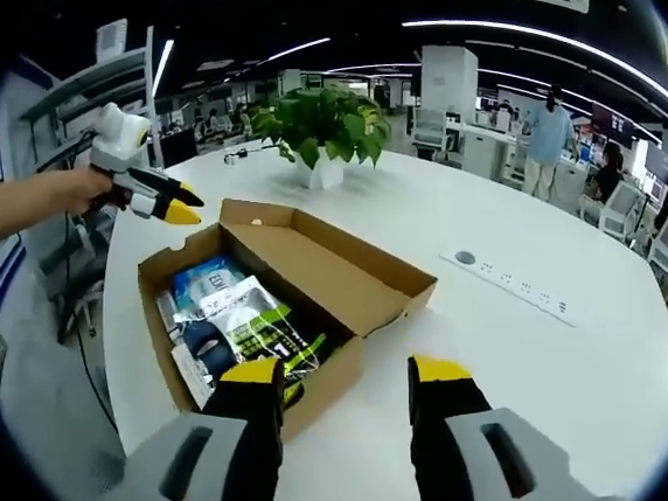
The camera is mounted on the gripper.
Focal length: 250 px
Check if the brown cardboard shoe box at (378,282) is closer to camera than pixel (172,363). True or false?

False

